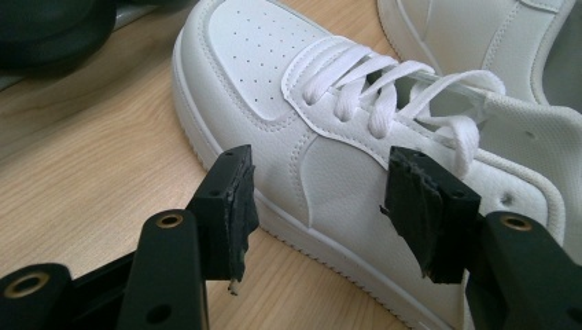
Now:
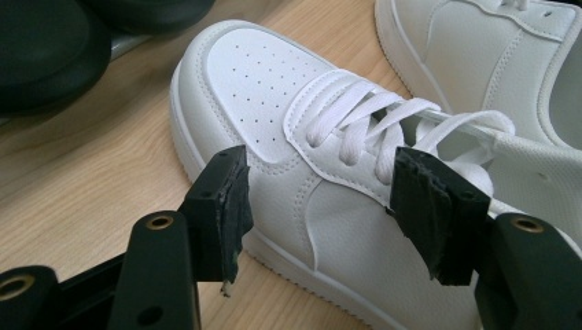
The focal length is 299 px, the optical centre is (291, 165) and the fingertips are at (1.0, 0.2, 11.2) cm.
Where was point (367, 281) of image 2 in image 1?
[362, 240]
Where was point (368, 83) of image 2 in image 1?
[364, 47]
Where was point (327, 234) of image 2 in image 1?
[321, 189]
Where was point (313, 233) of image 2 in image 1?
[308, 188]
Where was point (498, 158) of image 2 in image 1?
[490, 119]
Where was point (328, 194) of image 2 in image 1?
[323, 150]
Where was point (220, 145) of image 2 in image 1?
[220, 103]
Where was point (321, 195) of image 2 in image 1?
[317, 151]
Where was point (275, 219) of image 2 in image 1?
[271, 175]
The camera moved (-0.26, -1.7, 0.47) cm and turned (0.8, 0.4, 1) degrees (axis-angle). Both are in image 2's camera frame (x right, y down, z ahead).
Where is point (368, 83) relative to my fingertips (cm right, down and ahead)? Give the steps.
In image 1: (364, 47)
Lens distortion: small
With the camera's turn undone = (364, 47) rotated by (-0.8, -0.4, -1) degrees = (359, 51)
Parallax in y = 51 - 83 = -32 px
Pixels from centre = 51 - 165 = -114 px
Depth = (focal length × move down - pixels from centre × move ahead) / parallax = (299 × (-1.7) - (-114) × 0.47) / (-32) = (-508.3 - (-53.58)) / (-32) = -454.72 / (-32) = 14.2 cm
Right of the camera = (x - centre x) × depth / focal length = (368 - 291) × 14.2 / 299 = 3.7 cm
Down from the camera = (y - centre y) × depth / focal length = (83 - 165) × 14.2 / 299 = -3.9 cm
Offset = (right, down, depth) - fingertips = (3.7, -3.9, 14.2) - (1.0, 0.2, 11.2) = (2.7, -4.1, 3.0) cm
Would closing now pinch that exact spot? no
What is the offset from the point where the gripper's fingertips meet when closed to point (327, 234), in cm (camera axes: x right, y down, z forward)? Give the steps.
In image 1: (321, 189)
Lens distortion: small
With the camera's turn undone = (321, 189) rotated by (-0.8, -0.4, -1) degrees = (319, 193)
Parallax in y = 193 - 234 = -41 px
Pixels from centre = 193 - 165 = 28 px
Depth = (focal length × move down - pixels from centre × move ahead) / parallax = (299 × (-1.7) - 28 × 0.47) / (-41) = (-508.3 - 13.16) / (-41) = -521.46 / (-41) = 12.7 cm
Right of the camera = (x - centre x) × depth / focal length = (327 - 291) × 12.7 / 299 = 1.5 cm
Down from the camera = (y - centre y) × depth / focal length = (234 - 165) × 12.7 / 299 = 2.9 cm
Offset = (right, down, depth) - fingertips = (1.5, 2.9, 12.7) - (1.0, 0.2, 11.2) = (0.5, 2.7, 1.5) cm
Would closing now pinch that exact spot? no
